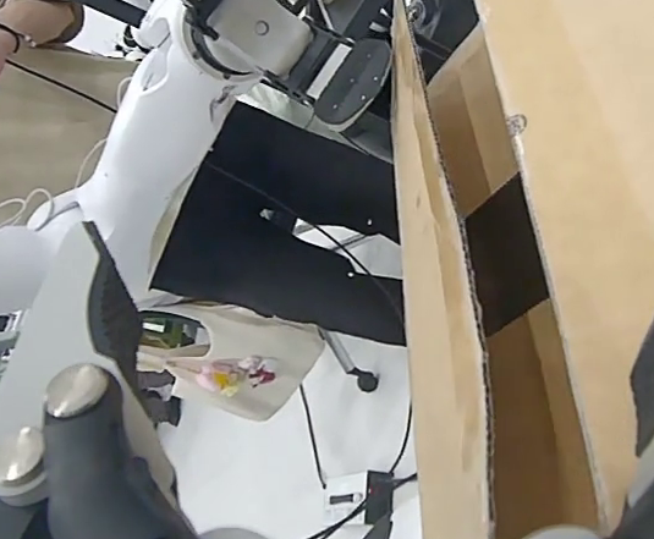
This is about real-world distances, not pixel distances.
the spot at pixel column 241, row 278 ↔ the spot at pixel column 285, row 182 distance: 15.2 cm
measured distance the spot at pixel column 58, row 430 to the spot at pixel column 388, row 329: 92.5 cm
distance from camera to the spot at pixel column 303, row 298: 94.6 cm
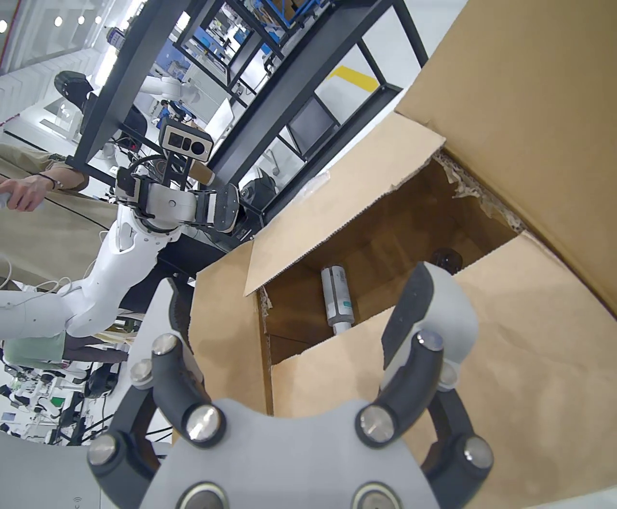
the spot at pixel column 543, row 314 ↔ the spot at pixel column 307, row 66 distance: 76.0 cm
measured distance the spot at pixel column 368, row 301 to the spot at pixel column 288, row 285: 12.3 cm
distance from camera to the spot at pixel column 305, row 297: 33.8 cm
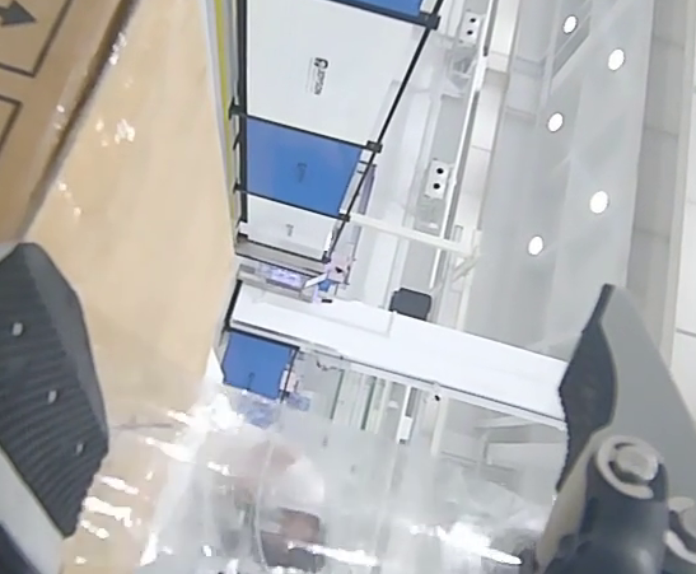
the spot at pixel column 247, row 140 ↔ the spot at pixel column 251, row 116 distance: 27.3 cm
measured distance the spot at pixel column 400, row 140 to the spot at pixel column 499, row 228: 141.3 cm
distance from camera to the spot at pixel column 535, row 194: 665.5 cm
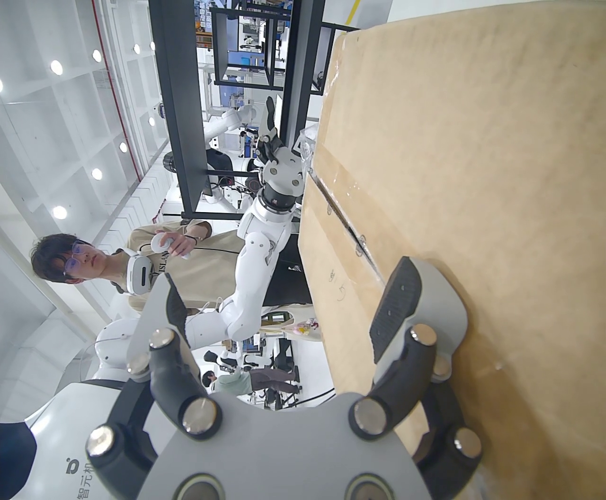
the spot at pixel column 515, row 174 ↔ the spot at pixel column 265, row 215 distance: 37.8 cm
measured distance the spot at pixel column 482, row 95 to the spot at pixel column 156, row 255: 100.9 cm
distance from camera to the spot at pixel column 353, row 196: 18.3 cm
